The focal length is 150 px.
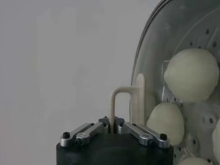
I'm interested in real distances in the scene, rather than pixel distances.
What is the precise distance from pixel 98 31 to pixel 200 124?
15.92 inches

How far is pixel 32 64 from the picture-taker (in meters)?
0.479

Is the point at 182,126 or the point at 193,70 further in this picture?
the point at 182,126

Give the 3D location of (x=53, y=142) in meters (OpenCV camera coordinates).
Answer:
(-0.186, 0.197, 0.477)

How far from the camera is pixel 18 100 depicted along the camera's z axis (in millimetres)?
472

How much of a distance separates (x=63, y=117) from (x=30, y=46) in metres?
0.260

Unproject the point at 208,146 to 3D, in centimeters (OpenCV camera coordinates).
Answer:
(13.7, 8.9, 20.6)

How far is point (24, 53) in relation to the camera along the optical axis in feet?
1.567

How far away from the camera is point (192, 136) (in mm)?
235

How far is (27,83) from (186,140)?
47.3cm

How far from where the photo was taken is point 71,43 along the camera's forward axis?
0.491m

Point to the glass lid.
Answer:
[151, 67]

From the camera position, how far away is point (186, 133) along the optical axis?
0.247 m

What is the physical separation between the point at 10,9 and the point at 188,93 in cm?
57.8

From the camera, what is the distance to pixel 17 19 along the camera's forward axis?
18.78 inches

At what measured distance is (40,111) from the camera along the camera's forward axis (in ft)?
1.568

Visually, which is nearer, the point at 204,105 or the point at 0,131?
the point at 204,105
